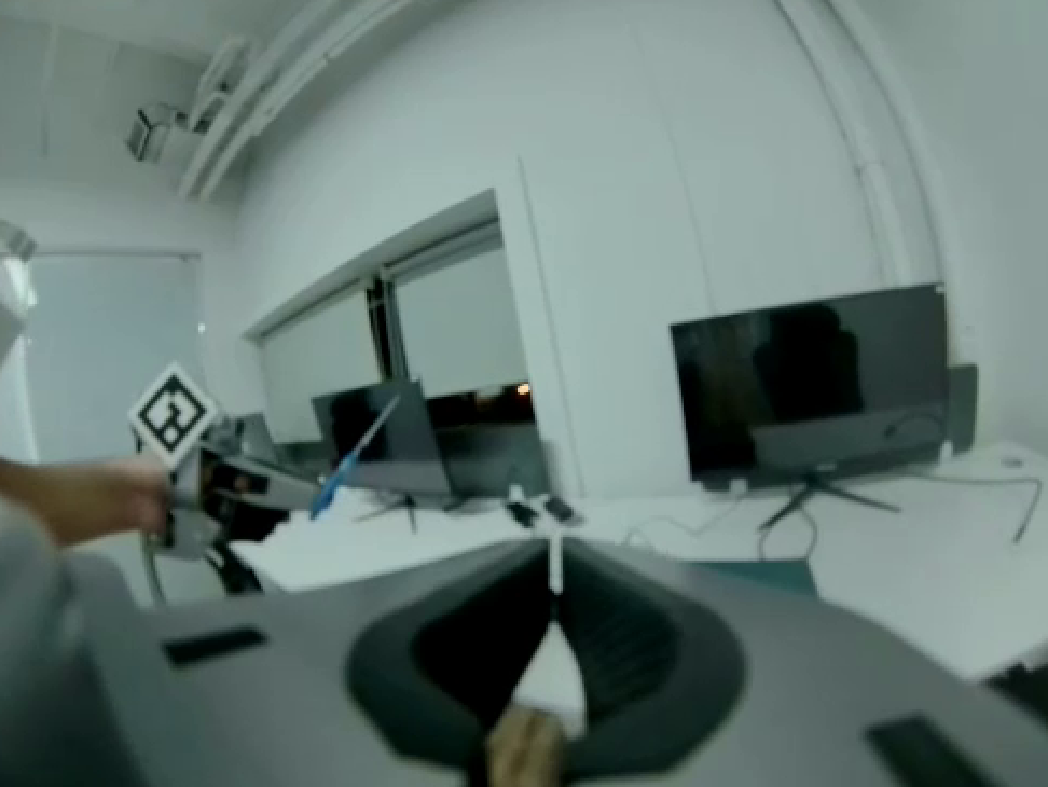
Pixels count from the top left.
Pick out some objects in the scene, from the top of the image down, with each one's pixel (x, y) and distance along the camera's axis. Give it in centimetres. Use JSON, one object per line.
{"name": "black computer monitor", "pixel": [490, 443], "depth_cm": 101.0}
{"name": "black computer monitor", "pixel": [404, 458], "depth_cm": 92.5}

